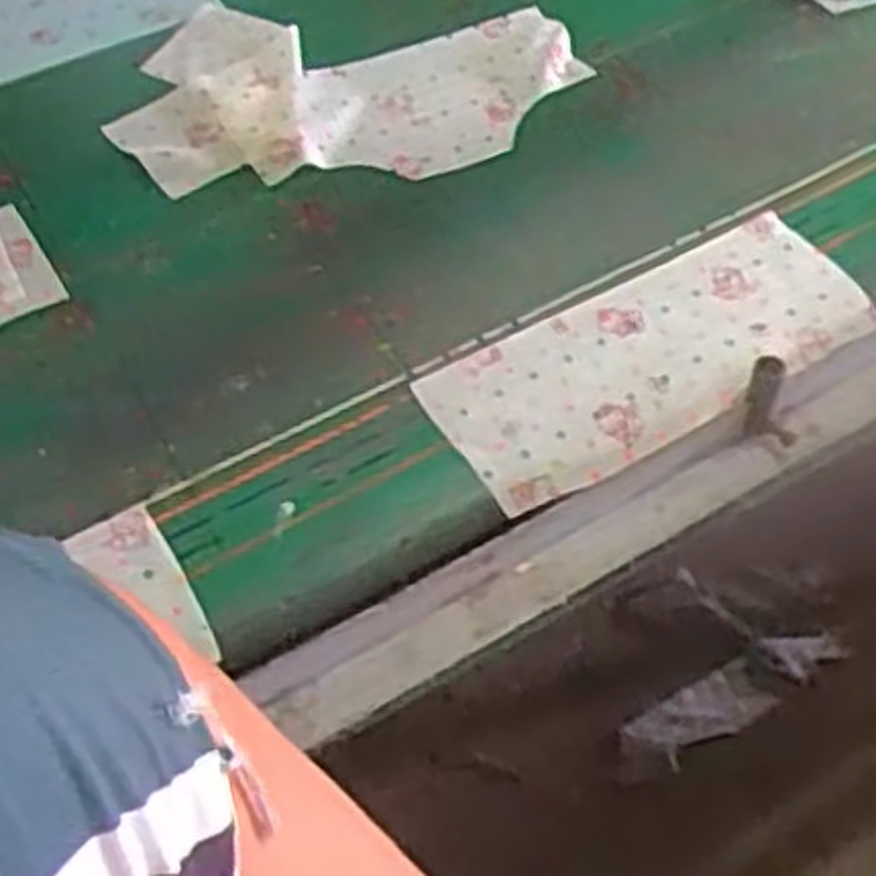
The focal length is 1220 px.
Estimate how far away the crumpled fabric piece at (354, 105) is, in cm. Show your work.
Opposite edges: (120, 117), (588, 80)
True size ≈ 41.3 cm
Apparent size = sqrt((588 - 120)^2 + (117 - 80)^2) = 469 px
Depth = focal length * true size / apparent size = 1220 * 41.3 / 469 = 107.4 cm
